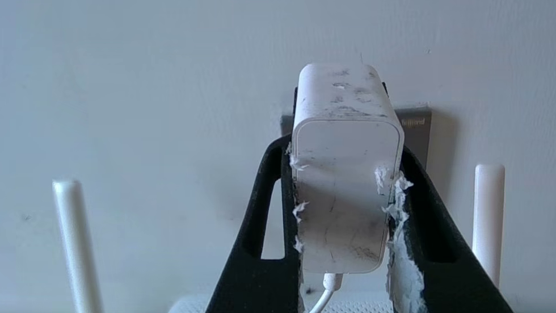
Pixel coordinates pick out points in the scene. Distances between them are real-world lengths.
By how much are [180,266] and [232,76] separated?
0.589 feet

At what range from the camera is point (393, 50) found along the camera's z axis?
23.2 centimetres

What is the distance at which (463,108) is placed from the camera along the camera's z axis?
0.244m

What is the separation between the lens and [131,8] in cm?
23.6

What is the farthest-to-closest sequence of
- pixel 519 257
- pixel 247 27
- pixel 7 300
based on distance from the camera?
pixel 7 300 → pixel 519 257 → pixel 247 27

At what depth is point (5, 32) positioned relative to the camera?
0.822 ft

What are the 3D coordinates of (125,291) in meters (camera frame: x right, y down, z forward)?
(-0.140, 0.124, 0.343)

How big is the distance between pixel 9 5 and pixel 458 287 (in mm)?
292

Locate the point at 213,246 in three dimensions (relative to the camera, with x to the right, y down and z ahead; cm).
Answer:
(-5.5, 7.7, 31.7)

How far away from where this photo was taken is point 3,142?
28.8 cm

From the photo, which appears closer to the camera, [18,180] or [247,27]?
[247,27]

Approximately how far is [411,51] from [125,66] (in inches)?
7.45

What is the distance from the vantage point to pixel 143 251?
1.065 ft

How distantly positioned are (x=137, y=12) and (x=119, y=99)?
6.1 centimetres

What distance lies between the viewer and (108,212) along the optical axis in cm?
31.0

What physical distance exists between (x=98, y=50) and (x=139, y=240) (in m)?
0.158

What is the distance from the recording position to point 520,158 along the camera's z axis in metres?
0.258

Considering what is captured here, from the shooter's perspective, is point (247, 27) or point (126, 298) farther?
point (126, 298)

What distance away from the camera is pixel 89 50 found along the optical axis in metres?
0.251

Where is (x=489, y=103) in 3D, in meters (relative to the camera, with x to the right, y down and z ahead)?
(0.146, -0.037, 0.242)

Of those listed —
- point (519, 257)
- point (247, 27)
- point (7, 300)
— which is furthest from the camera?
point (7, 300)

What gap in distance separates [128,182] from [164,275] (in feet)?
0.314
